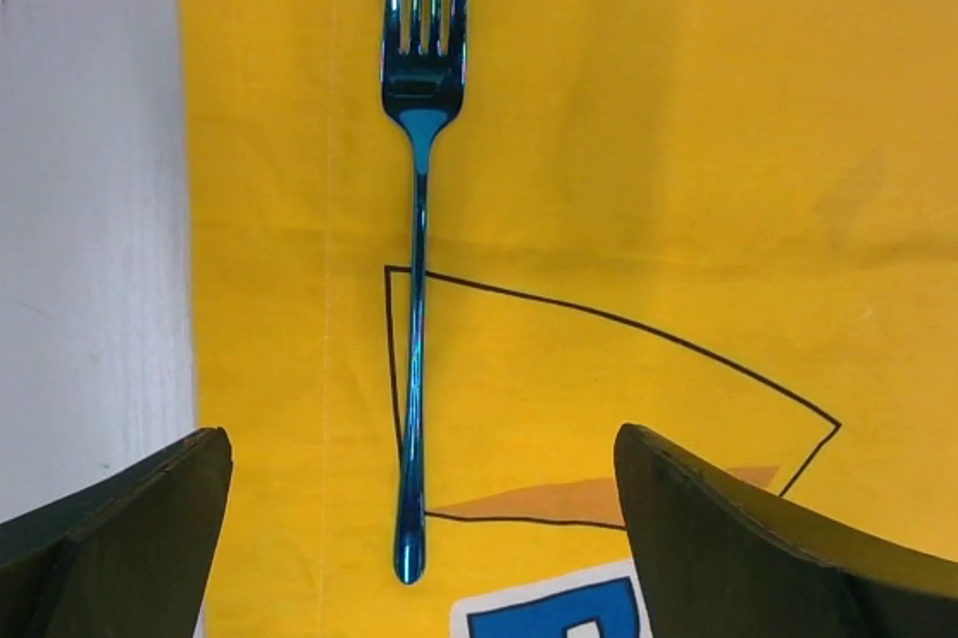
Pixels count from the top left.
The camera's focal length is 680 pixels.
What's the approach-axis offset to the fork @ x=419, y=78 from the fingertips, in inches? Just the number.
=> 4.0
